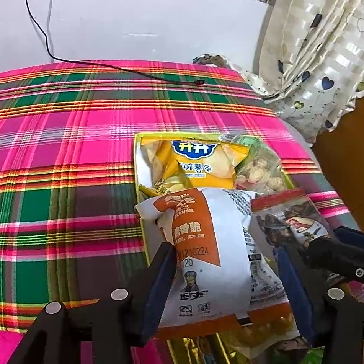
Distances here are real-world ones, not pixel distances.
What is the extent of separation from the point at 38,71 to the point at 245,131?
1.420 ft

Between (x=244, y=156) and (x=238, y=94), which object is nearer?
(x=244, y=156)

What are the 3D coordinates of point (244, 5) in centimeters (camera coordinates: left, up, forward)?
(-16.0, 54.2, 55.2)

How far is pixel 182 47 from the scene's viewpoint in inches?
25.22

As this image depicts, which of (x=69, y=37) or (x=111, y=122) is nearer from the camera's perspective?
(x=111, y=122)

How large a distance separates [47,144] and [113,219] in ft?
0.457

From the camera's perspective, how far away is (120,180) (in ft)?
0.781

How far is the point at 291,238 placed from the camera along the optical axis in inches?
6.03

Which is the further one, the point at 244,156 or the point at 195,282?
the point at 244,156

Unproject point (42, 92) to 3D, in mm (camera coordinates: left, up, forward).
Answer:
(245, 149, 331)

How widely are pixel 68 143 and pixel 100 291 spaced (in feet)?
0.586

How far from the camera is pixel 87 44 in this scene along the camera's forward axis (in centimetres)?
57.2

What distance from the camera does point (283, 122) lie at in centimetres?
76.8

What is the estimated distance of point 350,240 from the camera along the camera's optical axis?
0.136m

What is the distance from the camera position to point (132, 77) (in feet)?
1.326

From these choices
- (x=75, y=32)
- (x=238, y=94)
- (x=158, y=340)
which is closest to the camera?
(x=158, y=340)

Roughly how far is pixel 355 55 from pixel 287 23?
0.926ft

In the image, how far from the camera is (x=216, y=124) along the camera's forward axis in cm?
34.2

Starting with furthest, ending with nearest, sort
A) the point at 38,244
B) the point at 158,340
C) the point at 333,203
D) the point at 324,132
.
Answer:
1. the point at 324,132
2. the point at 333,203
3. the point at 38,244
4. the point at 158,340

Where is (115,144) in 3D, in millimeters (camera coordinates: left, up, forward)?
(81, 45, 273)

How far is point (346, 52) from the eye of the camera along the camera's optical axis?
55.4 centimetres

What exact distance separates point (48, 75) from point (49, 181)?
28.9 cm

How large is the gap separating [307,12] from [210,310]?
2.513 ft
